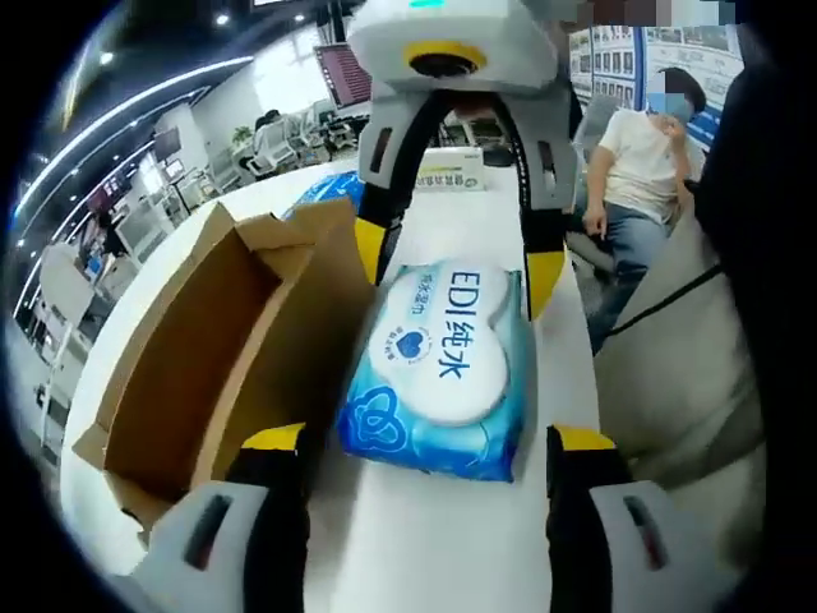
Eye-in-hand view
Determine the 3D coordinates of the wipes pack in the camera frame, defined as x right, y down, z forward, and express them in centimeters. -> 0.6, 4.2, 12.1
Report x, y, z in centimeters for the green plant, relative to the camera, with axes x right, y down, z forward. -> -269.8, -264.6, 267.3
